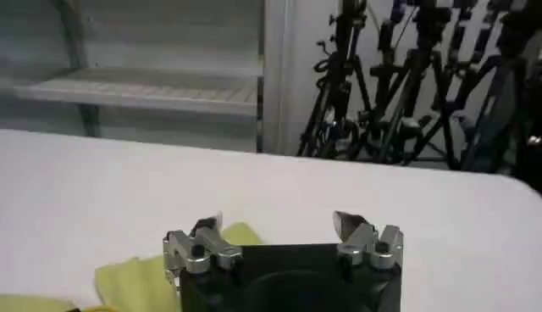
Query: What's the depth of point <70, 292> in this frame? No need to be exact. Say it as you would aloud.
Result: twenty-three centimetres
Query: Compared with point <483, 262>, is point <434, 90> farther from the camera?
Result: yes
Query: Which of point <43, 122> and point <198, 179> is at the front, depth-wise?
Result: point <198, 179>
Query: Need to know the nearer one: point <31, 180> or point <184, 25>.
Result: point <31, 180>
Query: In the actual world, point <198, 179> is how far from point <31, 180>? No need to be exact. Say it as you would aloud.
Result: twenty-two centimetres
